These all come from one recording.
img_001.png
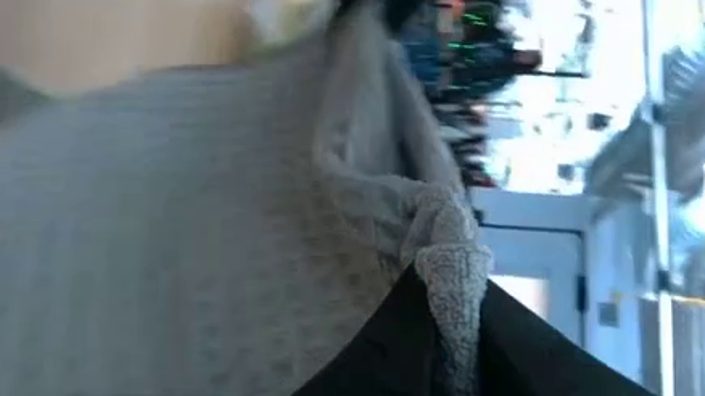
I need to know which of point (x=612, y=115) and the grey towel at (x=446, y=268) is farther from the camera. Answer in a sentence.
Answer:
My answer is point (x=612, y=115).
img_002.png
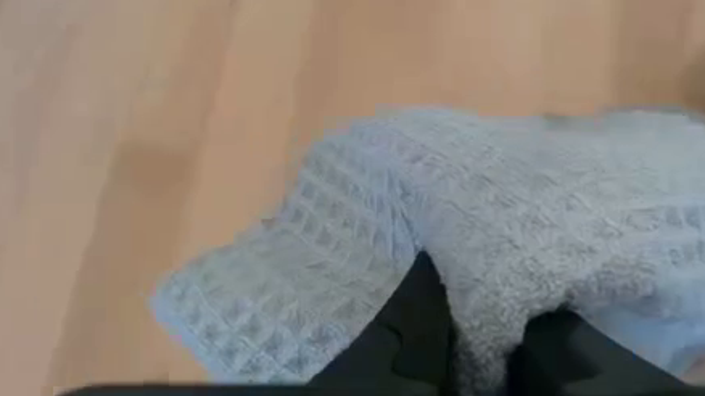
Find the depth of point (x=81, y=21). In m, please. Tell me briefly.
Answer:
Looks like 0.32 metres.
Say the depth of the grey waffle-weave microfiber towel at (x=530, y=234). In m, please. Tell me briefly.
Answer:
0.08 metres or so.
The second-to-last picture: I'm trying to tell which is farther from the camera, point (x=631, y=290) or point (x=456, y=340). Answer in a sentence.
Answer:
Point (x=631, y=290) is more distant.
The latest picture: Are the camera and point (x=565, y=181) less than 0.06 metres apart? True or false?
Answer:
False
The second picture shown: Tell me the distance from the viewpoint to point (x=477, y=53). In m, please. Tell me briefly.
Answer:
About 0.31 metres from the camera.
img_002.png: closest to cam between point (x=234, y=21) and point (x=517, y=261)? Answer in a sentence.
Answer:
It's point (x=517, y=261).
